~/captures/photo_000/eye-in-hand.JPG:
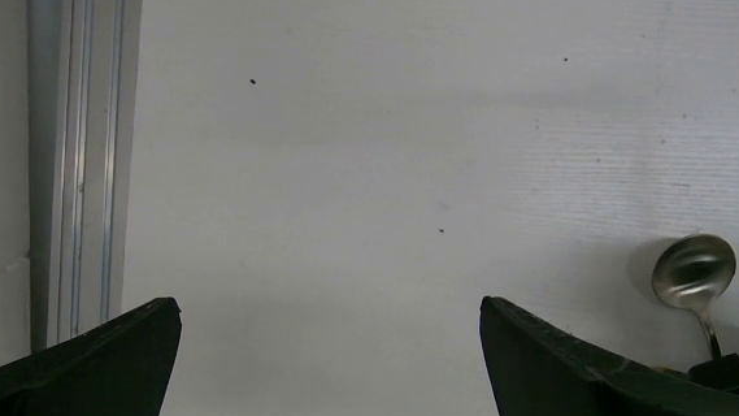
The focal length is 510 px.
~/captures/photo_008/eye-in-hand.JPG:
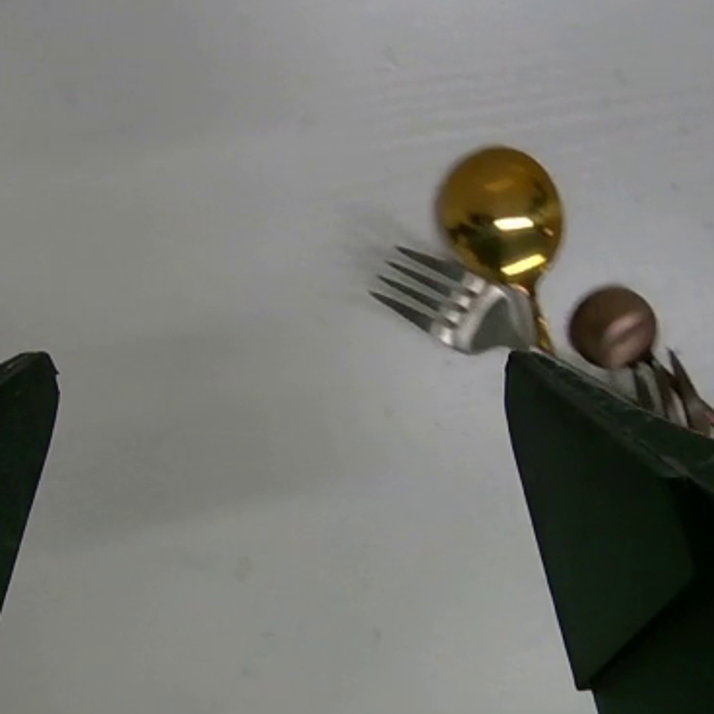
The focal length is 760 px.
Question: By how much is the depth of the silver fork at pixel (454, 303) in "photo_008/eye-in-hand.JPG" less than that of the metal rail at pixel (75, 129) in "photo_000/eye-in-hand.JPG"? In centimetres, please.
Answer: 16.2 centimetres.

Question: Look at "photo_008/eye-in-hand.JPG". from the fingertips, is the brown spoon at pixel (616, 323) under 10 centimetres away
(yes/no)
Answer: No.

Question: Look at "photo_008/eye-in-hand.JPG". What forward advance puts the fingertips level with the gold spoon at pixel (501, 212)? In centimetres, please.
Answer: 9.6 centimetres.

